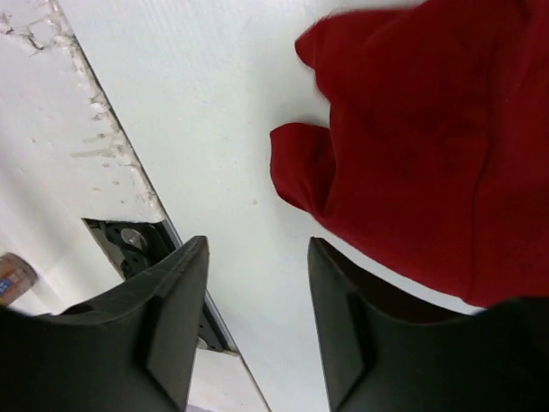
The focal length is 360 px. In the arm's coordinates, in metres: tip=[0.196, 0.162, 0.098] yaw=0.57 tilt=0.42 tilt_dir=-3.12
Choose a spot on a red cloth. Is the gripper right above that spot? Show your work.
Red cloth: at (427, 172)
Where the gripper would land: (304, 158)
Offset right in the image ≈ 0.065 m
Offset up in the image ≈ 0.002 m
Image right, in the arm's axes = (cos(yaw), sin(yaw)) = (cos(0.57), sin(0.57)) = (0.842, 0.540)
Image up, in the arm's axes = (-sin(yaw), cos(yaw)) = (-0.540, 0.842)
Move = offset right × image right + offset up × image up = 0.065 × (0.842, 0.540) + 0.002 × (-0.540, 0.842) = (0.054, 0.037) m
Goal = tip + move = (0.196, 0.162) + (0.054, 0.037) = (0.250, 0.199) m
Length of the move = √(0.054² + 0.037²) = 0.065 m
Lined up (within 0.02 m)? 0.065 ≥ 0.02, so no
